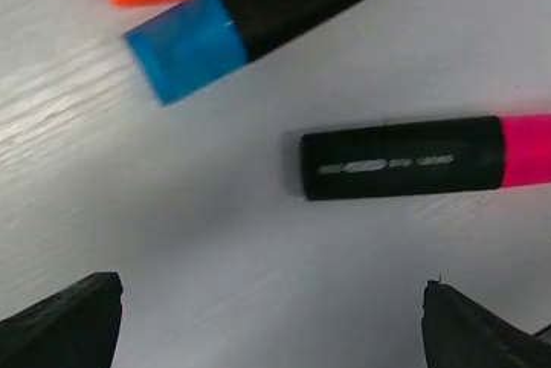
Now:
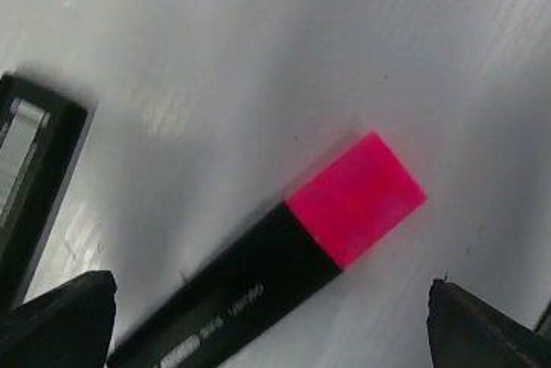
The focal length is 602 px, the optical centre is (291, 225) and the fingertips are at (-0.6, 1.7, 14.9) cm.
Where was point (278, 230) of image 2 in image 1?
[485, 130]
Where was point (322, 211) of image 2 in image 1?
[519, 139]
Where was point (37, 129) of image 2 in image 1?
out of view
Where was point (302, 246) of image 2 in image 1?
[494, 151]
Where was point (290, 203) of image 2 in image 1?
[501, 120]
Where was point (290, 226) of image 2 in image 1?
[495, 133]
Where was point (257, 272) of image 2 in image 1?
[454, 147]
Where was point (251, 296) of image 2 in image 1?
[440, 160]
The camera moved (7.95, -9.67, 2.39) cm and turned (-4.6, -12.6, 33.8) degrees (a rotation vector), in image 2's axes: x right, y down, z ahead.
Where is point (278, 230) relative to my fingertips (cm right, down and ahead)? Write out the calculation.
In image 1: (485, 130)
Lens distortion: small
Corrected for the turn = (485, 130) rotated by (4.6, 12.6, -33.8) degrees = (529, -72)
Parallax in y = -72 - 230 = -302 px
Pixels from centre = -72 - 225 = -297 px
Depth = (focal length × move down - pixels from centre × move ahead) / parallax = (602 × (-9.67) - (-297) × 2.39) / (-302) = (-5821.34 - (-709.83)) / (-302) = -5111.51 / (-302) = 16.9 cm
Right of the camera = (x - centre x) × depth / focal length = (278 - 291) × 16.9 / 602 = -0.4 cm
Down from the camera = (y - centre y) × depth / focal length = (230 - 225) × 16.9 / 602 = 0.1 cm
From the fingertips = (right, down, depth) - fingertips = (-0.4, 0.1, 16.9) - (-0.6, 1.7, 14.9) = (0.2, -1.6, 2.0) cm
Would closing now pinch that exact spot? no
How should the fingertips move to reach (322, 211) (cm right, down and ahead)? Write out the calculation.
In image 1: (519, 139)
Lens distortion: small
Corrected for the turn = (519, 139) rotated by (4.6, 12.6, -33.8) degrees = (569, -89)
Parallax in y = -89 - 211 = -300 px
Pixels from centre = -89 - 225 = -314 px
Depth = (focal length × move down - pixels from centre × move ahead) / parallax = (602 × (-9.67) - (-314) × 2.39) / (-300) = (-5821.34 - (-750.46)) / (-300) = -5070.88 / (-300) = 16.9 cm
Right of the camera = (x - centre x) × depth / focal length = (322 - 291) × 16.9 / 602 = 0.9 cm
Down from the camera = (y - centre y) × depth / focal length = (211 - 225) × 16.9 / 602 = -0.4 cm
From the fingertips = (right, down, depth) - fingertips = (0.9, -0.4, 16.9) - (-0.6, 1.7, 14.9) = (1.5, -2.1, 2.0) cm
Would closing now pinch that exact spot? no
